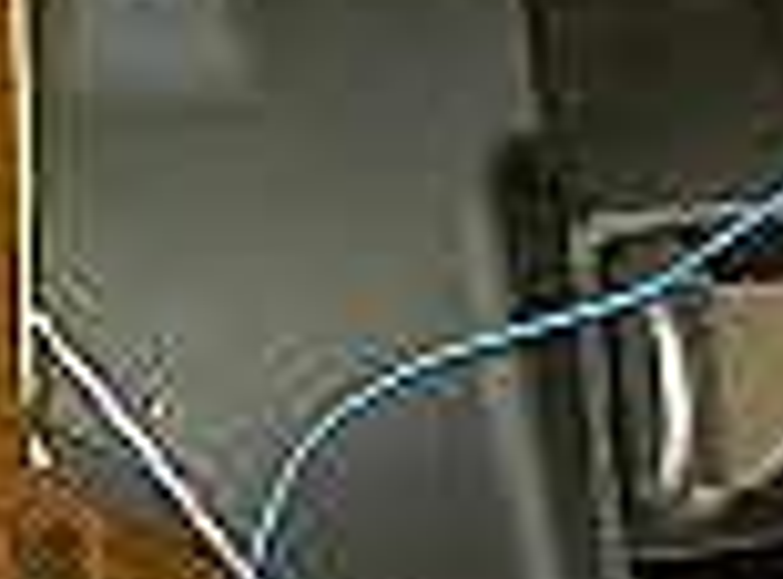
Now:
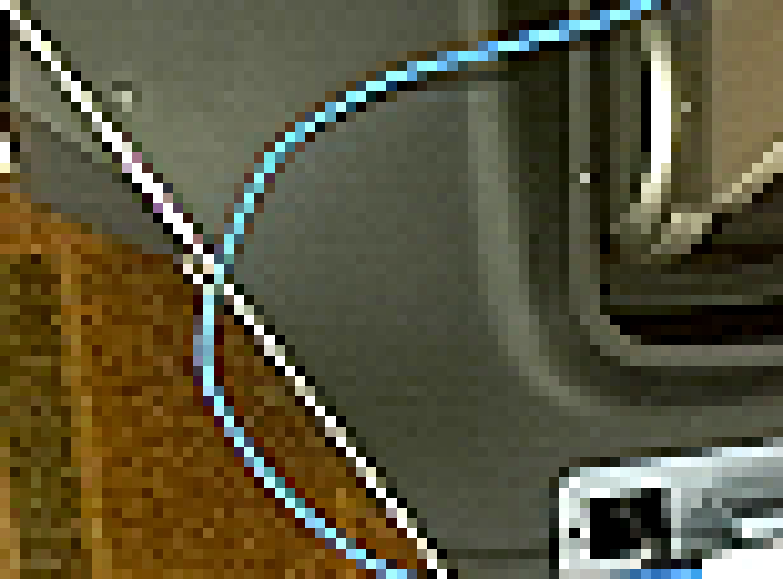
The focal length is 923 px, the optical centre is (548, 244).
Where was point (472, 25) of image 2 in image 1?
[485, 308]
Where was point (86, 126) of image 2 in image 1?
[118, 438]
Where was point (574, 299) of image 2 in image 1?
[605, 574]
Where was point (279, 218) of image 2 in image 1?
[308, 512]
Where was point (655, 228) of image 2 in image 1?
[680, 499]
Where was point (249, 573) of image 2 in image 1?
out of view
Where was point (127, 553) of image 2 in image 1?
out of view
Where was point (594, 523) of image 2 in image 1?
out of view
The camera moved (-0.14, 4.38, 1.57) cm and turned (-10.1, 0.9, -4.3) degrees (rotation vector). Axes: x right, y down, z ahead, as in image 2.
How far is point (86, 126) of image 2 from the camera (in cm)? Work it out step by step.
Same point in image 1: (118, 438)
Lens distortion: small
Corrected for the turn = (118, 438) rotated by (10.1, -0.9, 4.3) degrees = (101, 241)
Disparity in y = 241 - 126 = 115 px
Pixels from centre = 241 - 244 = -3 px
Depth = (focal length × move down - pixels from centre × move ahead) / disparity = (923 × 4.38 - (-3) × 1.57) / 115 = (4042.74 - (-4.71)) / 115 = 4047.45 / 115 = 35.2 cm
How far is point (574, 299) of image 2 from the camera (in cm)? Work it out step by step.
Same point in image 1: (605, 574)
Lens distortion: small
Corrected for the turn = (605, 574) rotated by (10.1, -0.9, 4.3) degrees = (570, 402)
Disparity in y = 402 - 299 = 103 px
Pixels from centre = 402 - 244 = 158 px
Depth = (focal length × move down - pixels from centre × move ahead) / disparity = (923 × 4.38 - 158 × 1.57) / 103 = (4042.74 - 248.06) / 103 = 3794.68 / 103 = 36.8 cm
